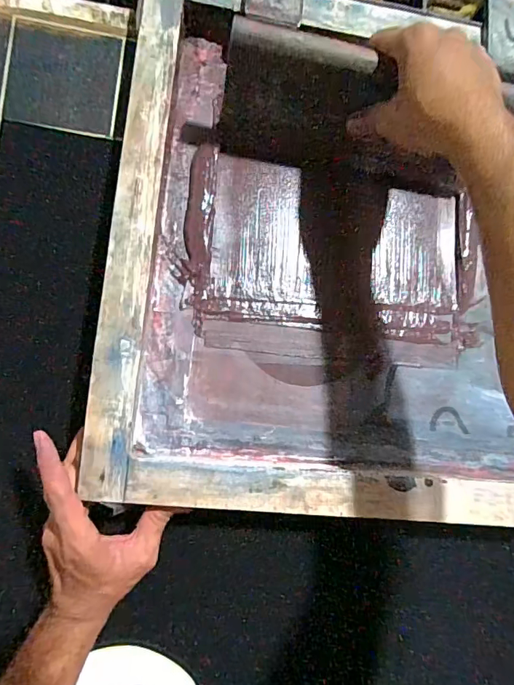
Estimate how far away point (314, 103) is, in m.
0.385
